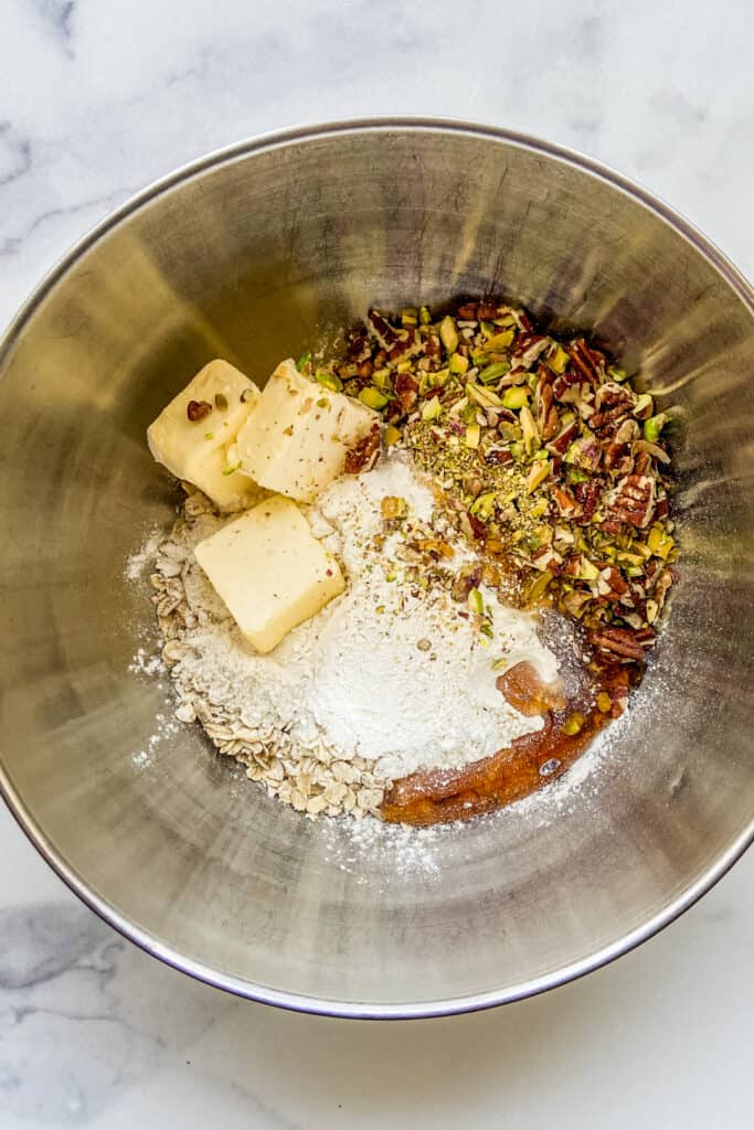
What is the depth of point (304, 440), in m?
0.31
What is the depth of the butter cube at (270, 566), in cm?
30.9
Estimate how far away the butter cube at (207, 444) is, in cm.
31.1
